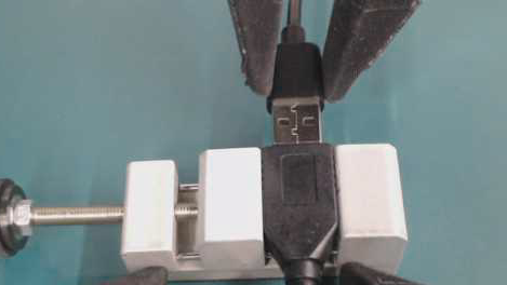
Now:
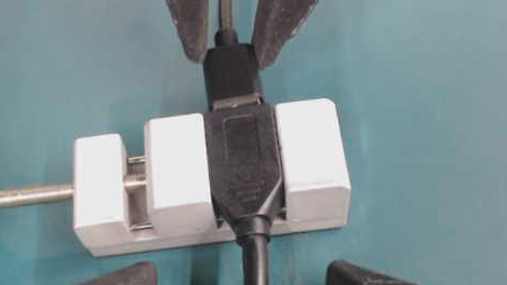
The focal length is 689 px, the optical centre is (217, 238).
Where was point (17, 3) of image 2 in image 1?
[66, 29]
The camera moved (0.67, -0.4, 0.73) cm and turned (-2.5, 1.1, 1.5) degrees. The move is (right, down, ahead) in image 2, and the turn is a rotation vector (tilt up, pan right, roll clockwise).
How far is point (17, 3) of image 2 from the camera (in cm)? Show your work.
Match in image 1: (66, 29)
Lens distortion: small
With the camera's turn undone = (66, 29) rotated by (2.5, -1.1, -1.5) degrees = (44, -1)
Parallax in x = 44 - 17 = 27 px
Pixels from centre = 44 - 217 = -173 px
Depth = (focal length * move right - pixels from centre * move ahead) / parallax = (689 * 0.67 - (-173) * 0.73) / 27 = (461.63 - (-126.29)) / 27 = 587.92 / 27 = 21.8 cm
